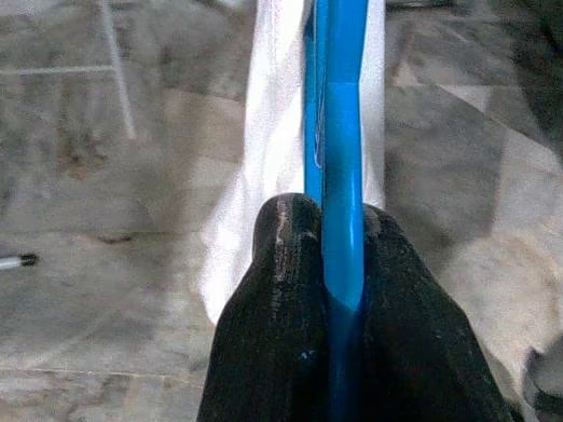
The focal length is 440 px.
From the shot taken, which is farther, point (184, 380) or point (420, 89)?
point (420, 89)

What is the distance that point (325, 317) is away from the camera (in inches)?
2.44

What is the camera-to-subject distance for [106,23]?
103.8cm

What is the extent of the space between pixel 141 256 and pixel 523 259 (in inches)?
30.59

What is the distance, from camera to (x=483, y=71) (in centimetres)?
116.8

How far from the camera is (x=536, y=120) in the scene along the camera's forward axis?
1049 mm

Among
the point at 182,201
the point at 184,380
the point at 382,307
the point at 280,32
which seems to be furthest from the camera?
the point at 182,201

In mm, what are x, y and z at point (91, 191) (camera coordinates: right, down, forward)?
(-445, -46, 1044)

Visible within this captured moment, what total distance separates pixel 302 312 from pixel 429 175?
3.313 ft

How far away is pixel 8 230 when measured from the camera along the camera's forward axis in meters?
1.015

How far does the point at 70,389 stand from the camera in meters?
0.807

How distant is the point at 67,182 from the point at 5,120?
1.123ft

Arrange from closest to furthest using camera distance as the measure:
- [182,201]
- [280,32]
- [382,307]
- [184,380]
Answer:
1. [382,307]
2. [280,32]
3. [184,380]
4. [182,201]

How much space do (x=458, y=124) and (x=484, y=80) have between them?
185mm

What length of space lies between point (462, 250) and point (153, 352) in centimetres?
62.9

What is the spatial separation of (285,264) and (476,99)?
3.943 ft

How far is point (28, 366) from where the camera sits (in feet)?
2.765

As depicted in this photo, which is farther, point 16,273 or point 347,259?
point 16,273

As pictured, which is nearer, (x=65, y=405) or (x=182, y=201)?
(x=65, y=405)

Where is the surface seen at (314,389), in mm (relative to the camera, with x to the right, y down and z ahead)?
(4, 23, 57)

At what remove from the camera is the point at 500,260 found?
86.0cm

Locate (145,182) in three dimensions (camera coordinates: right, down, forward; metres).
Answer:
(-0.319, -0.067, 1.042)

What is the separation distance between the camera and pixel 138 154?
1095 millimetres
